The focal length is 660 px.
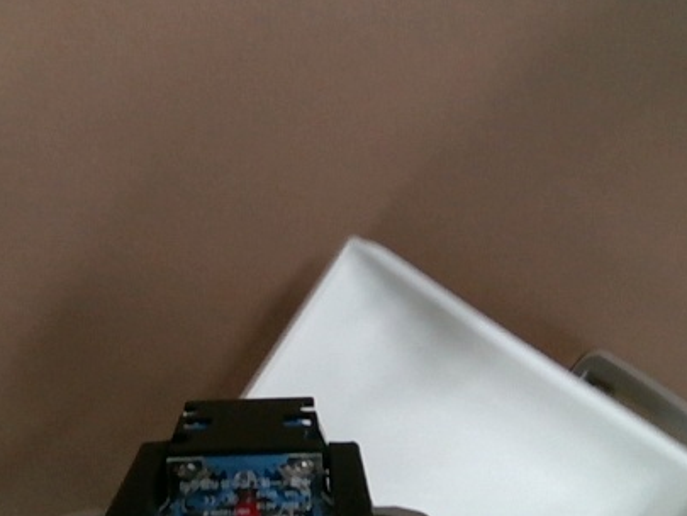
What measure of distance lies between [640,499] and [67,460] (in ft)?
0.977

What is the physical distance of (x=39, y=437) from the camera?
35.7 centimetres

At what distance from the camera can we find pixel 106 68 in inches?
12.54

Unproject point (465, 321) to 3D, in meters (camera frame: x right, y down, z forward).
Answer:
(0.051, 0.027, 0.282)

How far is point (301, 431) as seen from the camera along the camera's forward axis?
0.484ft

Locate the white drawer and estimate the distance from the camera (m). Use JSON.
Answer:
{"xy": [509, 438], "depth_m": 0.306}

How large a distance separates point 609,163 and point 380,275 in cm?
16.7

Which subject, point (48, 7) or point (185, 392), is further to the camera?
point (185, 392)

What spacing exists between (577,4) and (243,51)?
0.174m

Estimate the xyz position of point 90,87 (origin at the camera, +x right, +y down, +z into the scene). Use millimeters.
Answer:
(-128, -86, 319)

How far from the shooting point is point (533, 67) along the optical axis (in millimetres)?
348

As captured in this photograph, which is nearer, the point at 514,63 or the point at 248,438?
the point at 248,438

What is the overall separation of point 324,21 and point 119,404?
23.4 centimetres

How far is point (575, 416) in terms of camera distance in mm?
307

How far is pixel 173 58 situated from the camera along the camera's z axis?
0.322m

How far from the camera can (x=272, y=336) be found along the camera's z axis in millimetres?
363

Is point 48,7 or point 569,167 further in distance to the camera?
point 569,167

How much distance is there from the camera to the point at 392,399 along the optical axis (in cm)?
29.4
